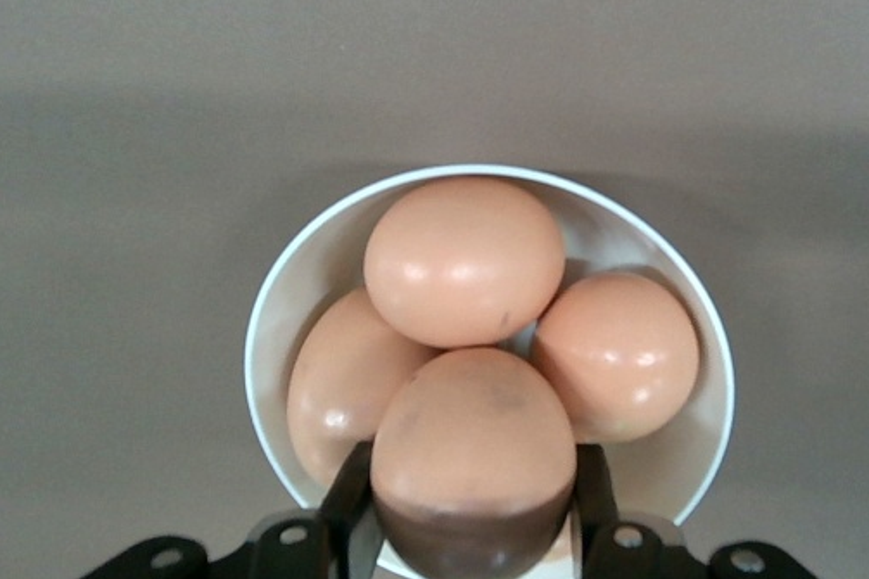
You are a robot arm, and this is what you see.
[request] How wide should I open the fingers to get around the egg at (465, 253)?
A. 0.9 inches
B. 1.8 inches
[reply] B. 1.8 inches
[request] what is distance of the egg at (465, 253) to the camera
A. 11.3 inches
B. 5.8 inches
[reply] B. 5.8 inches
